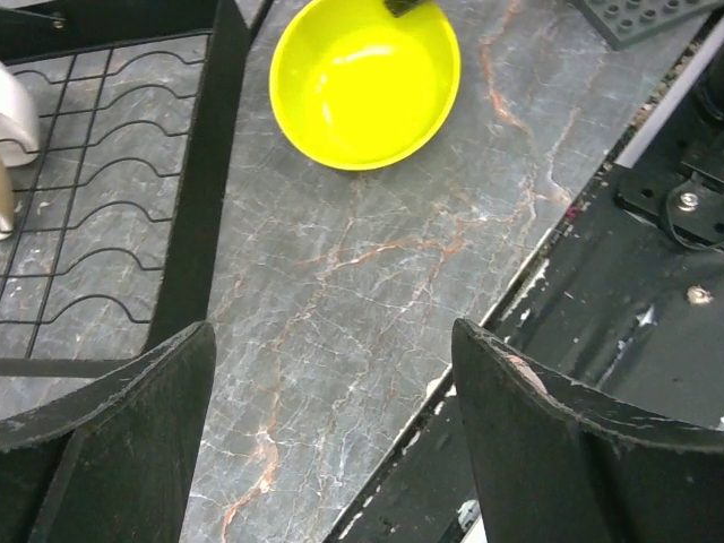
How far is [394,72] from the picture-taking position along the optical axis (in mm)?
324

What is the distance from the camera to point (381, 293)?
0.989 feet

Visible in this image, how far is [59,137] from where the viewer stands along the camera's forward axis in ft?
1.235

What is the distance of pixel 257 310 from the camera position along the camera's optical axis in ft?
1.021

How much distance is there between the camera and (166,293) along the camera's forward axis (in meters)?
0.247

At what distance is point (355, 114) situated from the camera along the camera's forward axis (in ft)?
1.075

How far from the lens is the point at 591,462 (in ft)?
0.226

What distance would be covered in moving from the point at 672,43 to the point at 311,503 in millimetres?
370

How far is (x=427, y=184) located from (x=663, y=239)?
14.0cm

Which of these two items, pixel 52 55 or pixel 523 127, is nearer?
pixel 523 127

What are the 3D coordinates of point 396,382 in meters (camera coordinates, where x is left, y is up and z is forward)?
(-0.019, -0.063, 0.279)

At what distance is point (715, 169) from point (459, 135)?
5.79 inches

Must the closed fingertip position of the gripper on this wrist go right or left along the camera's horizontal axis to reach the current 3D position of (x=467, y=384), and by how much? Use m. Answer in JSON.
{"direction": "right", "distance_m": 0.037}

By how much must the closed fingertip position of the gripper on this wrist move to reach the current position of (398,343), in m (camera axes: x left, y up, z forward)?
(-0.030, -0.023, 0.139)

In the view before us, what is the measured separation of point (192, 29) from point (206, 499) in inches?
13.67

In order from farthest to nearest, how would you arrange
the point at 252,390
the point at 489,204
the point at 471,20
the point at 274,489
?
1. the point at 471,20
2. the point at 489,204
3. the point at 252,390
4. the point at 274,489

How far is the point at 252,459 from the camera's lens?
0.276 metres

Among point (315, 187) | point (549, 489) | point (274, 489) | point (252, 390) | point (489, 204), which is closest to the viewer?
point (549, 489)

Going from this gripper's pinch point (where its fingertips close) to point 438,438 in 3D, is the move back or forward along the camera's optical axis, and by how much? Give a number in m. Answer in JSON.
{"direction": "forward", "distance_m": 0.115}

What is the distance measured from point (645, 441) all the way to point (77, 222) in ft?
1.295

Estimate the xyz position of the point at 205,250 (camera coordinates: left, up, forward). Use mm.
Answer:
(95, 13, 290)

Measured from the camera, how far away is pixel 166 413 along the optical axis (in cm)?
10.2

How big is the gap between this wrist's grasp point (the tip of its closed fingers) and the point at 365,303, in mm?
152

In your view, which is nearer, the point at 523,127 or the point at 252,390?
the point at 252,390

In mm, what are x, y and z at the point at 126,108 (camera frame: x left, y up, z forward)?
(188, 130, 379)

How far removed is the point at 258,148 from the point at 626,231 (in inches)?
9.85
